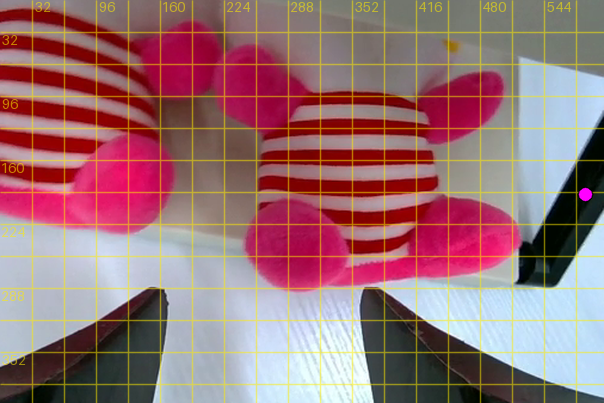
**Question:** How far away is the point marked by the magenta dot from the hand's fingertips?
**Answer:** 0.203 metres

